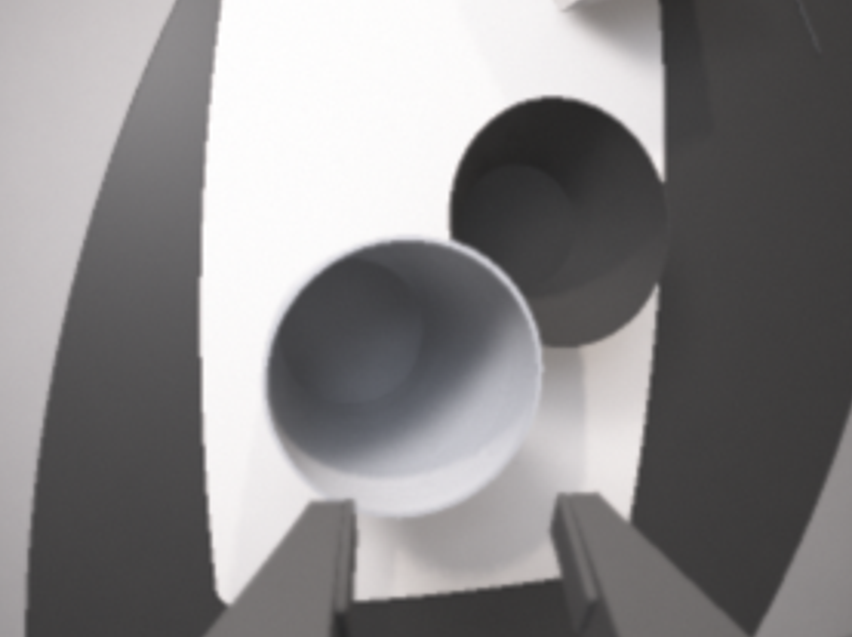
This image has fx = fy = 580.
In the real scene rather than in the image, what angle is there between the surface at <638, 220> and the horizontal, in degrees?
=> 68 deg.
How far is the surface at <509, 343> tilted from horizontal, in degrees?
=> 89 deg.
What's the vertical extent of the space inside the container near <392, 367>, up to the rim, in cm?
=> 13.2 cm.
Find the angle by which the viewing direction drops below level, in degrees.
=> 74 deg.
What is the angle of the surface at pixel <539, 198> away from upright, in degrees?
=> 90 deg.
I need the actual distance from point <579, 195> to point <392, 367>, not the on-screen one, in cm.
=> 14.9 cm.
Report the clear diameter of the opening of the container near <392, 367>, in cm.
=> 9.1 cm.
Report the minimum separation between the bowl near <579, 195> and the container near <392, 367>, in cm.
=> 0.7 cm.
